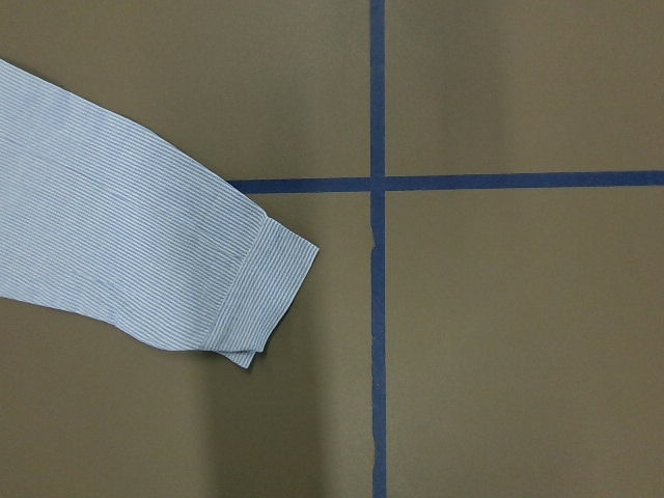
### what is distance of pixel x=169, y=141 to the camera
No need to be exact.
approximately 14 in

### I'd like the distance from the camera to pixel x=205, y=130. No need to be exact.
approximately 13 in

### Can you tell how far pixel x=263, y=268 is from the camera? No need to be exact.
approximately 13 in

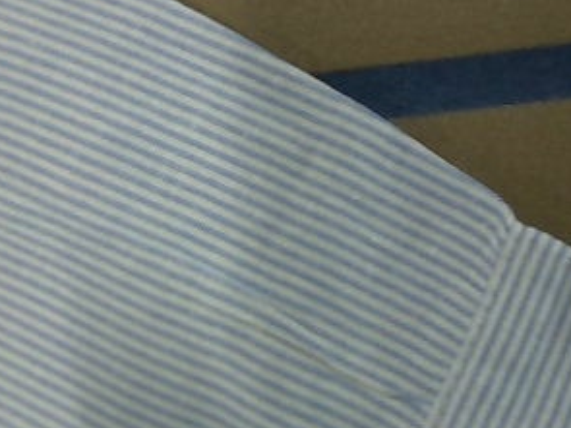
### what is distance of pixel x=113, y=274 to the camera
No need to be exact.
approximately 7 in

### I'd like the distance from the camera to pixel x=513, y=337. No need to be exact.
approximately 6 in

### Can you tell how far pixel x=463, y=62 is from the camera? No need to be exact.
approximately 6 in

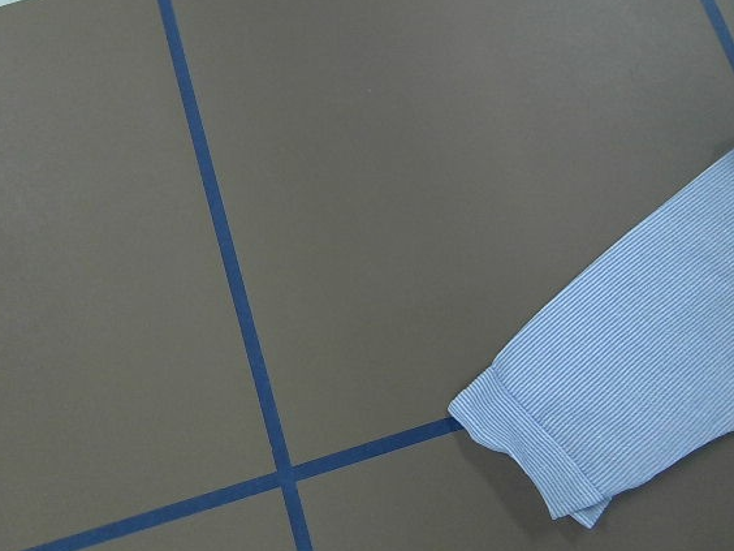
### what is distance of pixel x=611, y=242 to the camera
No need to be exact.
approximately 17 in

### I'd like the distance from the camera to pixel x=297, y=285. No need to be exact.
approximately 17 in

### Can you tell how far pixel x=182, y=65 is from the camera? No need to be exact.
approximately 18 in

